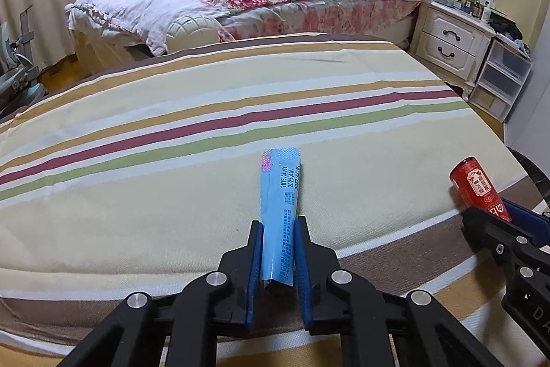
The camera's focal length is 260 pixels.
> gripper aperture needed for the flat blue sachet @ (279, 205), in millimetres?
I'd say 17 millimetres.
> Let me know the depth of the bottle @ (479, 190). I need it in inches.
It's about 4.8 inches away.
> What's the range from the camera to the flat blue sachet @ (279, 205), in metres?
Estimated at 0.128 metres.
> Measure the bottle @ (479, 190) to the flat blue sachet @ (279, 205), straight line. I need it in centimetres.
My estimate is 12.0 centimetres.
